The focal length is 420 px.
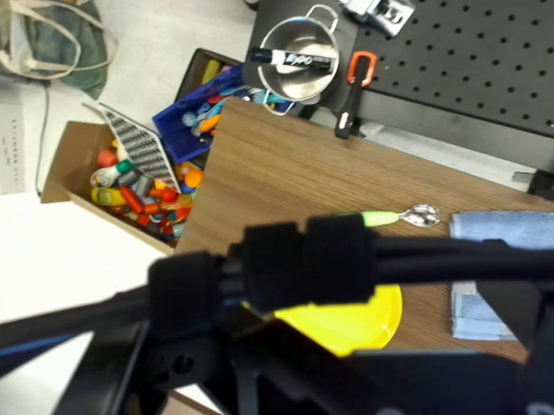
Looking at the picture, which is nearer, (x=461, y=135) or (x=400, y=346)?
(x=461, y=135)

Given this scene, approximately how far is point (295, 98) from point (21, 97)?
1.532 meters

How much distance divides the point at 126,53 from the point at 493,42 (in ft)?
4.668

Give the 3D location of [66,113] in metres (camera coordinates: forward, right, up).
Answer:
(1.644, -0.799, 0.356)

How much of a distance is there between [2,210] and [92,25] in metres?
0.806

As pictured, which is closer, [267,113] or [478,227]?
[478,227]

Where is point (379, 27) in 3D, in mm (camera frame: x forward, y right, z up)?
(544, 133, 233)

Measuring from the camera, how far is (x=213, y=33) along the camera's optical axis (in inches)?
58.77

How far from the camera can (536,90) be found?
1.629 feet

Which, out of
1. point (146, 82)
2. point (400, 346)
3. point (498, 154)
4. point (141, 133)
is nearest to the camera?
point (498, 154)

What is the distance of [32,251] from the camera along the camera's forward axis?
1690 mm

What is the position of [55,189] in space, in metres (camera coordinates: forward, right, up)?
(1.412, -0.722, 0.057)

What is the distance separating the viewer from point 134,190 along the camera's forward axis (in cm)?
141.5

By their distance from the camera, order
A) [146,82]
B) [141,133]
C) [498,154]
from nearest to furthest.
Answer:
[498,154], [141,133], [146,82]

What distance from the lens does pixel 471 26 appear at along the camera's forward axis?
1.682ft

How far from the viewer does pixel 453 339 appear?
1.916 feet

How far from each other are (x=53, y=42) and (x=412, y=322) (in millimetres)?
1471

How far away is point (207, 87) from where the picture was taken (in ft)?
3.827

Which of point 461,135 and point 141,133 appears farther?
point 141,133

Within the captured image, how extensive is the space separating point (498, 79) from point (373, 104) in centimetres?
15.3

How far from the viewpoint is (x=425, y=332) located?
1.954 feet

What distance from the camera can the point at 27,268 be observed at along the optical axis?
1.709 metres

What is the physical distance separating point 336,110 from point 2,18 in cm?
135.3
